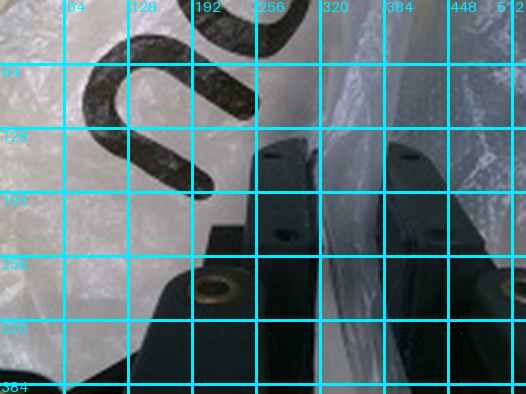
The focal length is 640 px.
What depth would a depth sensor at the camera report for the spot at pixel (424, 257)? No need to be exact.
0.08 metres
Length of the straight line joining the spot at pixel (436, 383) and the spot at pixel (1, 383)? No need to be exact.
0.05 metres
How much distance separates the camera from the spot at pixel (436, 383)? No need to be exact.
0.08 metres
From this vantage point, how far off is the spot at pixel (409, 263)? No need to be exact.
0.08 metres
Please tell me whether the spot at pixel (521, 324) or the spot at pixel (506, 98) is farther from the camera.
the spot at pixel (506, 98)
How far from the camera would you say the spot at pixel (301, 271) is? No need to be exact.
0.08 metres
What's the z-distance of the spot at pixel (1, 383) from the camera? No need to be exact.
0.07 metres
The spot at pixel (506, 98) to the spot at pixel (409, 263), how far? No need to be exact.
0.12 metres
